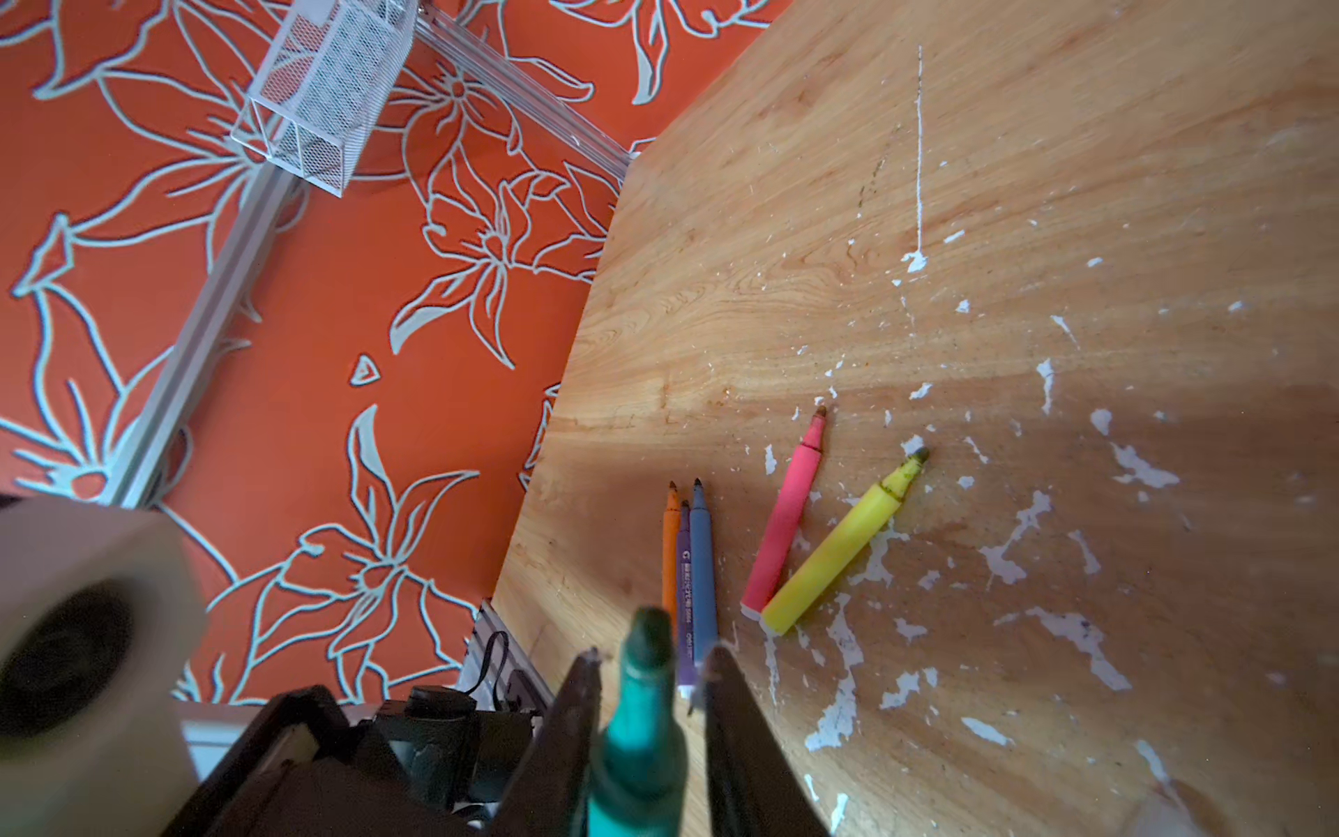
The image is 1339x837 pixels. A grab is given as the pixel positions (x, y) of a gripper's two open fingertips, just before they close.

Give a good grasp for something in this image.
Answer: [[776, 495], [879, 574]]

